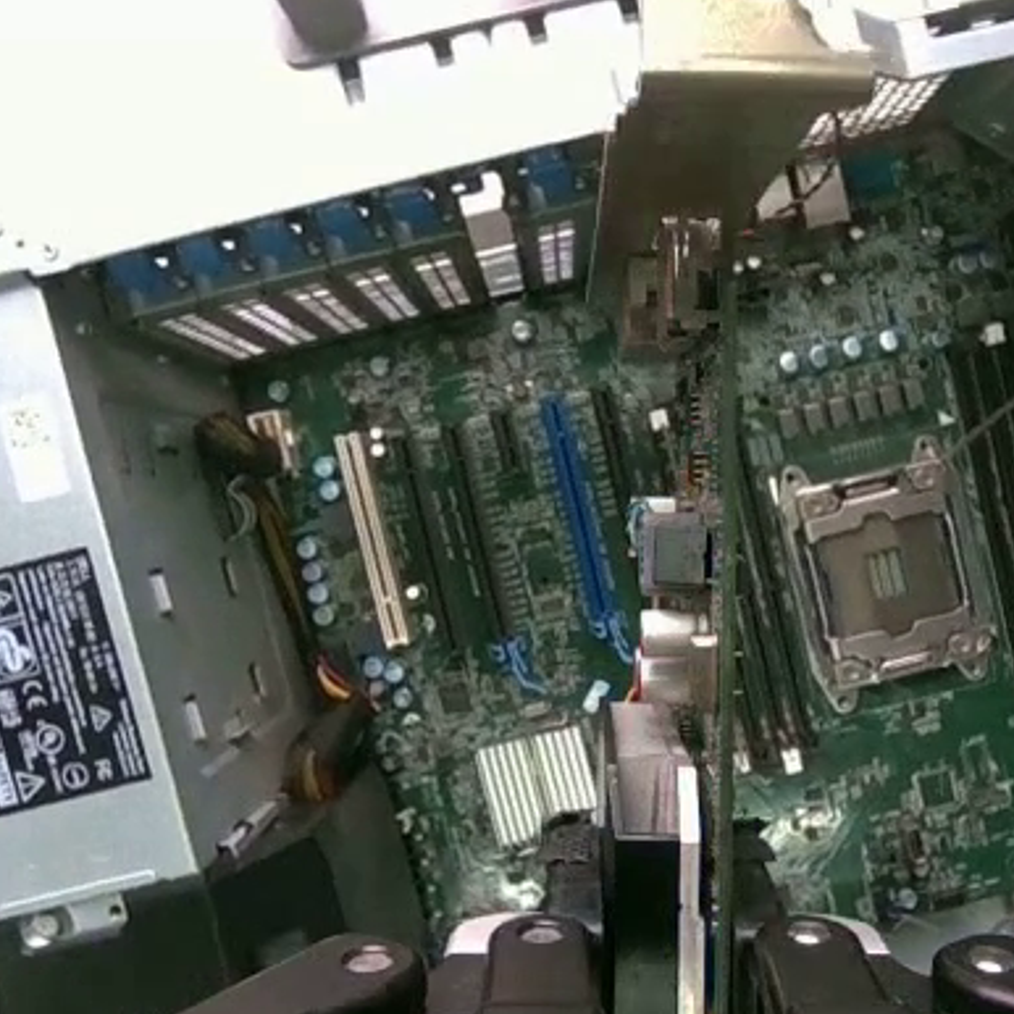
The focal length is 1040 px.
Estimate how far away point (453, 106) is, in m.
0.263
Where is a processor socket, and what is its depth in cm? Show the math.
Position in the image: (891, 584)
Edge pixels: (865, 476), (908, 673)
Size in pixels = √((908 - 865)² + (673 - 476)²) = 202 px
Actual size ≈ 8.2 cm
Distance = focal length × actual size / size in pixels = 1040 × 8.2 / 202 = 42.2 cm
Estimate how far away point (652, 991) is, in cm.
12.2
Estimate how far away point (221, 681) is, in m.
0.327
